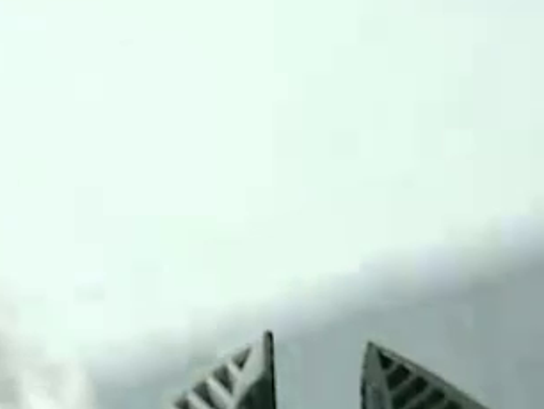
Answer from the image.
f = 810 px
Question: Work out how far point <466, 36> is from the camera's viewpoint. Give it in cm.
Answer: 43.8 centimeters.

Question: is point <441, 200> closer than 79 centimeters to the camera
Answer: Yes.

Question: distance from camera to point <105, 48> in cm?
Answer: 47.7 centimeters.

